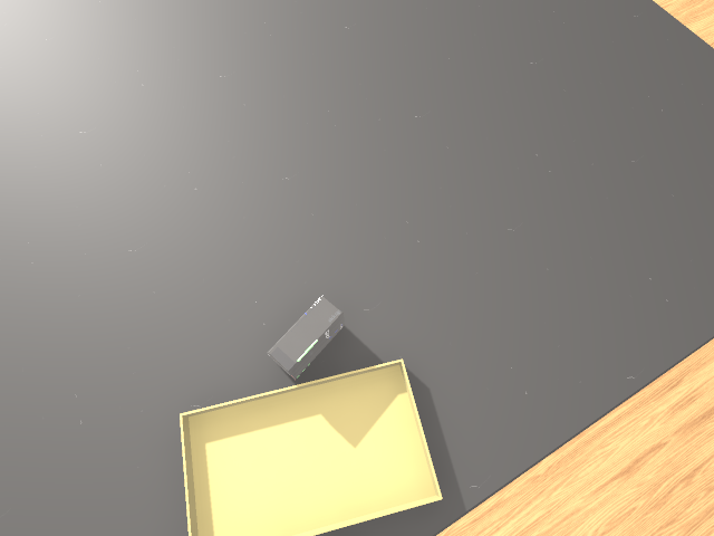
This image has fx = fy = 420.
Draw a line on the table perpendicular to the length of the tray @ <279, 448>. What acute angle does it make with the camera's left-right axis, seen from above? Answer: 76°
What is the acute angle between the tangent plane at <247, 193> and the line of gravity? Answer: 90°
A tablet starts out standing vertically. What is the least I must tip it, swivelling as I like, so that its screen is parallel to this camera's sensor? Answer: 67°
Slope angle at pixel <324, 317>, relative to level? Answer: 0°
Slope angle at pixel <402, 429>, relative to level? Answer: 0°
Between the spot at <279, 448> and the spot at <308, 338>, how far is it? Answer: 4in
